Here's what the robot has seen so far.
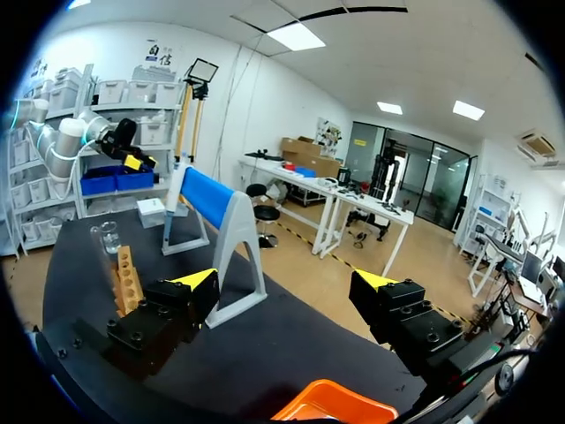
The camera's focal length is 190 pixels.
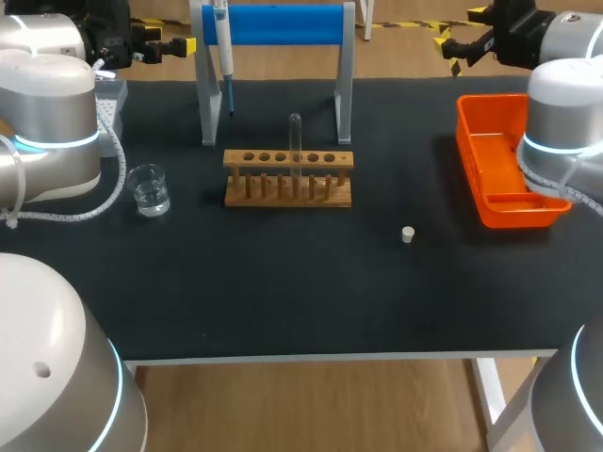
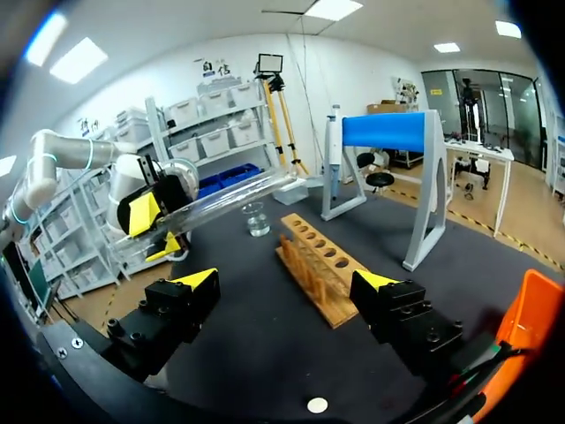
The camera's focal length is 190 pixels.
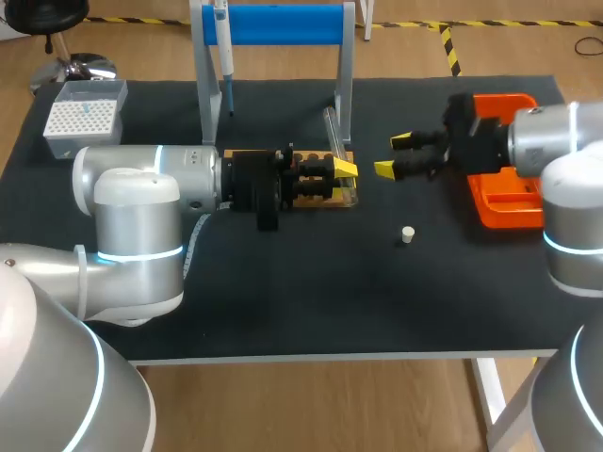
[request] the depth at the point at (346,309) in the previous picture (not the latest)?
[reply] Measured from the camera, the point at (346,309) in the previous picture (not the latest) is 24 centimetres away.
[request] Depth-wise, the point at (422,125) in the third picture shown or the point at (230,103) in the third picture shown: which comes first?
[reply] Of the point at (422,125) in the third picture shown and the point at (230,103) in the third picture shown, the one in front from the camera's view is the point at (422,125) in the third picture shown.
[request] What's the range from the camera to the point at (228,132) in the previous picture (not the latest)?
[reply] Relative to the camera, the point at (228,132) in the previous picture (not the latest) sits at a depth of 171 centimetres.
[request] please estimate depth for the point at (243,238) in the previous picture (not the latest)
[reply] The point at (243,238) in the previous picture (not the latest) sits 55 centimetres from the camera.
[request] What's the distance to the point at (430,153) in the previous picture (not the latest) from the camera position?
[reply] The point at (430,153) in the previous picture (not the latest) lies at roughly 21 centimetres from the camera.
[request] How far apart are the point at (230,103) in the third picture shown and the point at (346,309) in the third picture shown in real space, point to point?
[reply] Taking depth into account, the point at (230,103) in the third picture shown and the point at (346,309) in the third picture shown are 204 centimetres apart.
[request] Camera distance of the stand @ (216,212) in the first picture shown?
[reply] Seen from the camera, the stand @ (216,212) in the first picture shown lies at a depth of 30 centimetres.
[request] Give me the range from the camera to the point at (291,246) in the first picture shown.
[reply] The point at (291,246) in the first picture shown sits 215 centimetres from the camera.
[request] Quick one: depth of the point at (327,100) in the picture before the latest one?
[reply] The point at (327,100) in the picture before the latest one has a depth from the camera of 257 centimetres.
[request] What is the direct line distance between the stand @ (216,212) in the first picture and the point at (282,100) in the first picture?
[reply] The stand @ (216,212) in the first picture and the point at (282,100) in the first picture are 343 centimetres apart.
